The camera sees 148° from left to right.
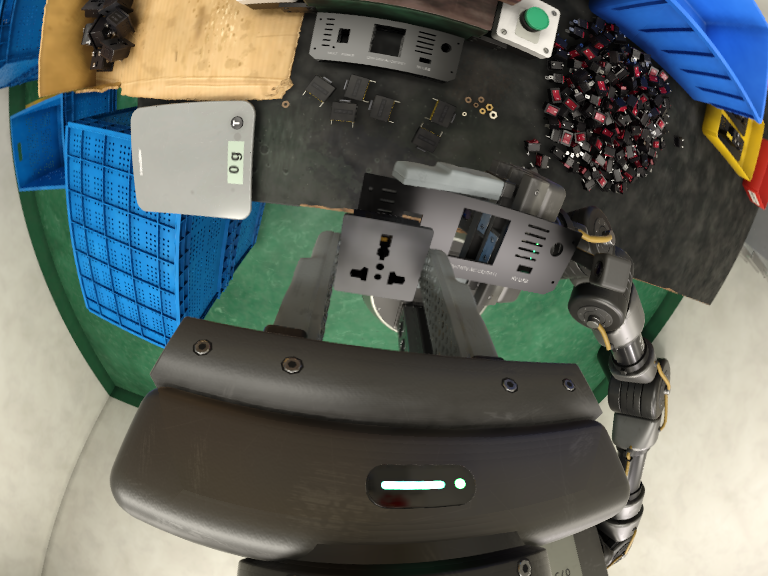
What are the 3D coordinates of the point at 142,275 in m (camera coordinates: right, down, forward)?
(-0.573, -0.030, 0.544)

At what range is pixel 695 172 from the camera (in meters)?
0.333

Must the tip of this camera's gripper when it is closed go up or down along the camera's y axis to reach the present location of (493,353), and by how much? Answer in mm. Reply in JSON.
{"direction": "down", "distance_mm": 38}

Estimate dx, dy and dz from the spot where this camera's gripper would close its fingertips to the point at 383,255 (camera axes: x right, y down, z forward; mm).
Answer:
(1, -1, 1)

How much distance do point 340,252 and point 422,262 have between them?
0.136ft

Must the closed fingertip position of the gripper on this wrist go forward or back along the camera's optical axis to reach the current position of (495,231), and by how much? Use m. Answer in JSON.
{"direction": "forward", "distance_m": 0.059}

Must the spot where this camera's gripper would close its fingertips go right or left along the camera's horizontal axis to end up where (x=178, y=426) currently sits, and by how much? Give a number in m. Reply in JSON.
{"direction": "left", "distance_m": 0.034}

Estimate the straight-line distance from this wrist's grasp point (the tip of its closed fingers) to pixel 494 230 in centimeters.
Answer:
10.8

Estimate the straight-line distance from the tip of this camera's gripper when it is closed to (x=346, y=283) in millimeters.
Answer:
23

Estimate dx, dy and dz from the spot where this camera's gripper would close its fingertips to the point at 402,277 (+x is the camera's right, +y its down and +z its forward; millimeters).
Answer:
(11, 10, 10)

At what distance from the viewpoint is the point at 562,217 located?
8.69 inches

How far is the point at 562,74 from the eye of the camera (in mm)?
268

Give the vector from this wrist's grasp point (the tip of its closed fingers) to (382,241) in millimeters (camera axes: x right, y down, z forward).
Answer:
(1, -9, 4)

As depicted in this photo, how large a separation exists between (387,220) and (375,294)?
43 millimetres

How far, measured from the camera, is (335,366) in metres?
0.061

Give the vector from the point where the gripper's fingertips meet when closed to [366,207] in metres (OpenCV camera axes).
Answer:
(-0.010, -0.034, 0.029)

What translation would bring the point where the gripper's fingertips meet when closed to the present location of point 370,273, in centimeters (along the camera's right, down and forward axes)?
(-0.6, 0.9, 0.1)

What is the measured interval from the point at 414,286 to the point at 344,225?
50 millimetres

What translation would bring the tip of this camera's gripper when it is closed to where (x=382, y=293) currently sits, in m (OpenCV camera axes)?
(0.001, 0.019, 0.009)

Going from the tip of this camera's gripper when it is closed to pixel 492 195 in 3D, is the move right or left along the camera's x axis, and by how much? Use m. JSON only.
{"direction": "right", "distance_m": 0.075}
